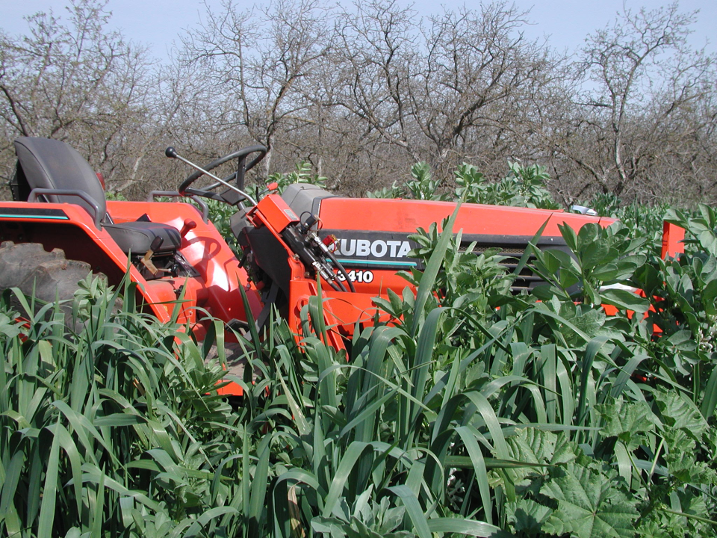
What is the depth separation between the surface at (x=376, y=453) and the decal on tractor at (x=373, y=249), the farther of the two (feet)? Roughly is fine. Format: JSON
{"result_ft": 4}
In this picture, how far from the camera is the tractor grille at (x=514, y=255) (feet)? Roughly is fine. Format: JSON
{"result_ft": 10}
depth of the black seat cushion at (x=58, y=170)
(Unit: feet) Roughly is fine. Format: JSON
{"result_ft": 12}
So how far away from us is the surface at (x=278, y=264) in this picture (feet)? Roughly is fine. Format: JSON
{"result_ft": 11}
